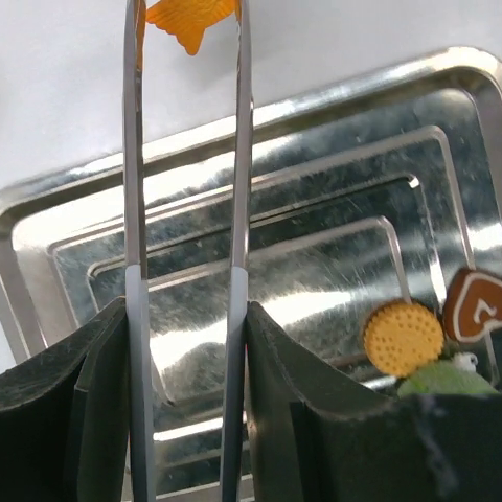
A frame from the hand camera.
1. To get the brown heart cookie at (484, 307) sliding away from the round orange biscuit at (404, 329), which side of it do I hit, left or right, camera view? Format: JSON
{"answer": "left"}
2. Someone meant to say 'the left one' of the round orange biscuit and the brown heart cookie, as the camera sees them, but said 'the right one' by mistake. Which did they intend, the brown heart cookie or the round orange biscuit? Format: JSON
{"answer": "the round orange biscuit"}
